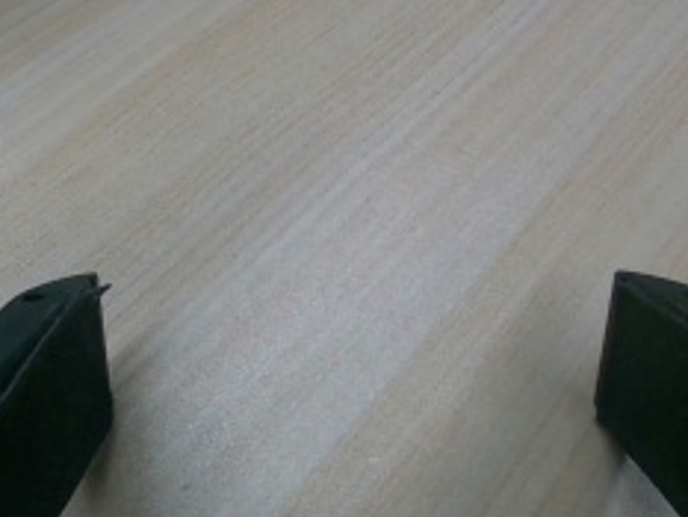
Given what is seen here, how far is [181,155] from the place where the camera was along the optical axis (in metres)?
0.126

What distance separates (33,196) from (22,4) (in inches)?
2.23

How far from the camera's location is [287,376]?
10.5 centimetres

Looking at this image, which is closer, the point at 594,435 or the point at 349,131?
the point at 594,435

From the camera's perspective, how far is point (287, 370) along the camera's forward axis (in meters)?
0.106

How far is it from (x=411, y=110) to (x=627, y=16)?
0.199 ft

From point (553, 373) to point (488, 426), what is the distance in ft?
0.049

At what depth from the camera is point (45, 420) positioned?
0.232 feet

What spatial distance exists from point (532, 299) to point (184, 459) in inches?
2.56

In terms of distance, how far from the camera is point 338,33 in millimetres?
146

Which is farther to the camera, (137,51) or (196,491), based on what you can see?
(137,51)

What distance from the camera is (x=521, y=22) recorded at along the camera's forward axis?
150 millimetres

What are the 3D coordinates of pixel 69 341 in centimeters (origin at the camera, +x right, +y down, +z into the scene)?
(-3.4, 1.0, 7.6)

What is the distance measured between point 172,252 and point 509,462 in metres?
0.067

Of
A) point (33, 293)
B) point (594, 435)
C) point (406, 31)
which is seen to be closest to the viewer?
point (33, 293)

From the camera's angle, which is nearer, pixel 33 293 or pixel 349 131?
pixel 33 293

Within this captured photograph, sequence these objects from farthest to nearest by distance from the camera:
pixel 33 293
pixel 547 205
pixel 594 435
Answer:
pixel 547 205 → pixel 594 435 → pixel 33 293

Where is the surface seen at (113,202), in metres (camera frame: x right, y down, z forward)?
(-0.044, -0.011, 0.120)

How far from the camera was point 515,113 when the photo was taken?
137 mm

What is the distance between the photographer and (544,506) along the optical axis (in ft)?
0.321

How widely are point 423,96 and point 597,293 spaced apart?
2.12 inches

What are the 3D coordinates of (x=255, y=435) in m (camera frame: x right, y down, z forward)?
(-0.014, 0.028, 0.100)

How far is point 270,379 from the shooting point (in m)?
0.105
